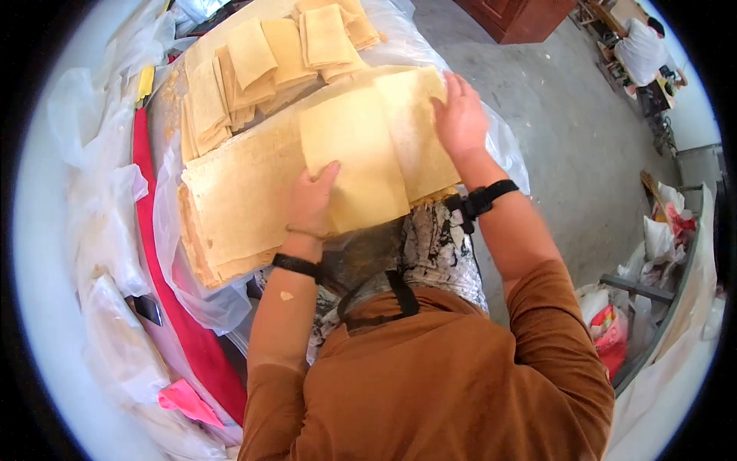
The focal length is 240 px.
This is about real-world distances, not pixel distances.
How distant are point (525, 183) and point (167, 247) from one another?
88.9 cm

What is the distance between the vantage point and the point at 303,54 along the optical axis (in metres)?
0.409

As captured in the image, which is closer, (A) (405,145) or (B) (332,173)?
(B) (332,173)

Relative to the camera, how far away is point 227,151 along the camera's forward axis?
468mm

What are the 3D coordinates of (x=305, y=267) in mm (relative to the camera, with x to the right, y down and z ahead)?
(-310, 161, 1063)

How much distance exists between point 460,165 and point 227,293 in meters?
0.659

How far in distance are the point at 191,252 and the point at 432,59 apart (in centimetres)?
81.4

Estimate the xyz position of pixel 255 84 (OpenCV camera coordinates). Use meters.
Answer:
(-0.257, -0.325, 0.395)

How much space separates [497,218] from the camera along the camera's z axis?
29.8 centimetres

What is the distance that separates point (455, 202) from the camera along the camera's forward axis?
1.186 feet

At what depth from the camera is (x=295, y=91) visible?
46.4 centimetres

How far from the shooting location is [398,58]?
46.9cm

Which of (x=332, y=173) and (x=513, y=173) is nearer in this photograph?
(x=332, y=173)

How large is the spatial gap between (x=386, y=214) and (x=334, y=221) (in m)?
0.094

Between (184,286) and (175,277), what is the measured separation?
37 mm

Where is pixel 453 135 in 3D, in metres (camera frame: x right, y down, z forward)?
(0.125, -0.151, 0.329)

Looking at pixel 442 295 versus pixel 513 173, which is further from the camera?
pixel 513 173

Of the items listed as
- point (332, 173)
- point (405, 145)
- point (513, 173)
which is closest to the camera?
point (332, 173)

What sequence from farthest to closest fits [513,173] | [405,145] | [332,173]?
[513,173] → [405,145] → [332,173]

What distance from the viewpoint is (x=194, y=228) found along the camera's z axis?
48.3 centimetres

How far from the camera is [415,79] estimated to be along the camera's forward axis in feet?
1.279

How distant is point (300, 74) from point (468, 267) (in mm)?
559

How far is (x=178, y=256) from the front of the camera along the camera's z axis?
0.476 metres
